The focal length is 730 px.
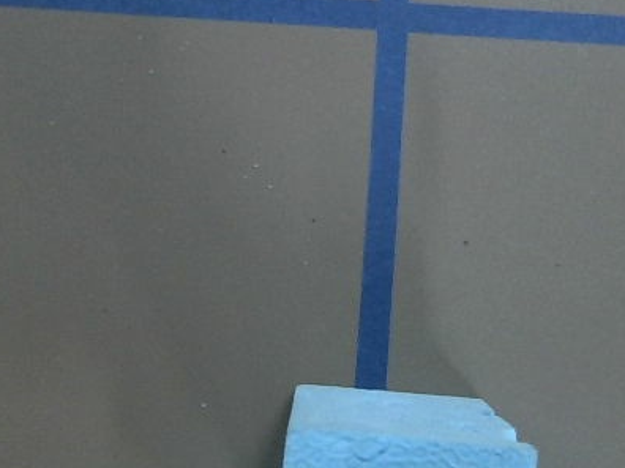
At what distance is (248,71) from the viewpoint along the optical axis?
237 millimetres

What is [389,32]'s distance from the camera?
0.235 metres

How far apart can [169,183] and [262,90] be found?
42mm

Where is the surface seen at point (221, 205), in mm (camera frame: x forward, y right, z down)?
(236, -29, -9)

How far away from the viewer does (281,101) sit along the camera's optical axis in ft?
0.775

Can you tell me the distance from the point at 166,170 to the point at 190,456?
0.295 feet

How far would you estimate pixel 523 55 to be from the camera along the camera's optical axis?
0.765ft

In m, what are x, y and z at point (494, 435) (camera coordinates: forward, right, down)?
(0.179, 0.045, 0.050)

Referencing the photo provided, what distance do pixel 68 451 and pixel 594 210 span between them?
7.17 inches

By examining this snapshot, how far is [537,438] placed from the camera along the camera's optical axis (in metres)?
0.229

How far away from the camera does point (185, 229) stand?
236 millimetres

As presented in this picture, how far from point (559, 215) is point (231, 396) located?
119 mm

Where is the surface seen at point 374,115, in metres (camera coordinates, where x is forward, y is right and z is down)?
(0.235, 0.020, -0.038)

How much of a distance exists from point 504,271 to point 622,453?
0.223 ft

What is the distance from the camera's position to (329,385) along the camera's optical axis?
0.233m

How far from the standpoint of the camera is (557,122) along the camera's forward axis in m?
0.232

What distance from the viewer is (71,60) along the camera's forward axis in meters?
0.240

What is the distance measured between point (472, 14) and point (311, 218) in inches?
3.34
